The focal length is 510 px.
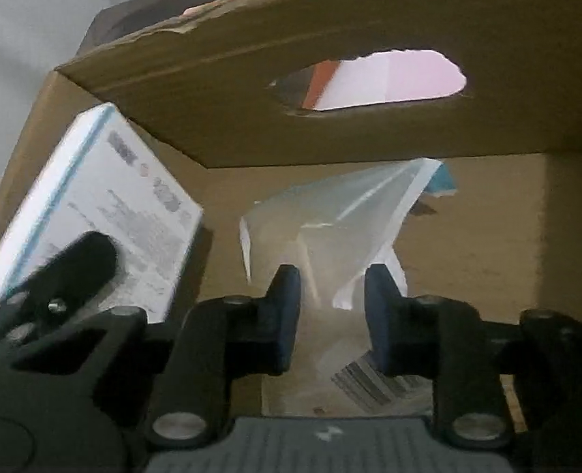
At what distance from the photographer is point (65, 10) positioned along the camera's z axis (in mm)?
1131

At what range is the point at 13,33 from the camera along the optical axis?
103.3 cm

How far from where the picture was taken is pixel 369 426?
0.206ft

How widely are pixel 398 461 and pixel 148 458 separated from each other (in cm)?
3.1

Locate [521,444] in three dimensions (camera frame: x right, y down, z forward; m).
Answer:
(0.029, 0.028, 0.058)

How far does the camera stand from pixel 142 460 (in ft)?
0.190

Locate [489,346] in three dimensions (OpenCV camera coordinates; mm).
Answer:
(33, 19, 80)

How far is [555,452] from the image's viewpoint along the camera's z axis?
5.2 centimetres

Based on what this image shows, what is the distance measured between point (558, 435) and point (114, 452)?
5.5 centimetres

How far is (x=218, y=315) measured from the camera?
3.70 inches

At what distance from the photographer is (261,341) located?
0.093 metres

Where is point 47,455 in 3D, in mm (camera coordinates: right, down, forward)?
(-30, 28, 54)

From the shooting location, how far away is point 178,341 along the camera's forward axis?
86mm

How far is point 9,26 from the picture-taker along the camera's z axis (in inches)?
40.26
